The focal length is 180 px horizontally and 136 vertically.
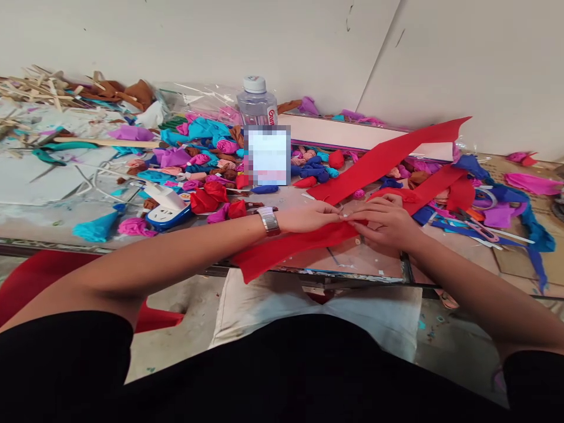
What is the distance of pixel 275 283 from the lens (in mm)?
511

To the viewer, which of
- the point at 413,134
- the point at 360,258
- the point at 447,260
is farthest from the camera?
the point at 413,134

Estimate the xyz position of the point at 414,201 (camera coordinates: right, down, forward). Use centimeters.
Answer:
(30.2, -3.1, 37.8)

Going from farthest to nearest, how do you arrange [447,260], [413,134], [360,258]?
[413,134], [360,258], [447,260]

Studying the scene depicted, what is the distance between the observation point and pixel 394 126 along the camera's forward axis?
0.493m

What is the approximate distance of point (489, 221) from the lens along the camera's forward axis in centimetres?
35.6

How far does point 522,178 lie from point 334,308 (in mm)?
765

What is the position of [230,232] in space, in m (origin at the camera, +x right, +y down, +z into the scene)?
(-0.071, 0.040, 0.278)

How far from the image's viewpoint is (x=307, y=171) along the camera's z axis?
42.1 cm

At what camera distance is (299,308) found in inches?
18.49

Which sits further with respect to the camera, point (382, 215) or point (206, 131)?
point (206, 131)

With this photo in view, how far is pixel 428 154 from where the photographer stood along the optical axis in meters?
0.452

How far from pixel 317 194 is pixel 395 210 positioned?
0.610 feet

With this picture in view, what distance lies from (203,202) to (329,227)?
24.6 centimetres

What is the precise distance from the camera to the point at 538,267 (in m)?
0.306

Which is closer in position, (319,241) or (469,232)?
(319,241)

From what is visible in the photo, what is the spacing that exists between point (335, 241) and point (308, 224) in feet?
0.222

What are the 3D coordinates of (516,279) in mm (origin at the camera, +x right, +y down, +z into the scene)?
(468, 182, 300)

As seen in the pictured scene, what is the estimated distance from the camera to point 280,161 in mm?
405

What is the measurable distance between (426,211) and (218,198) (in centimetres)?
45.5

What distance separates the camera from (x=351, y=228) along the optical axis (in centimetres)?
31.9

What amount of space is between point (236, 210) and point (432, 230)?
1.389 feet
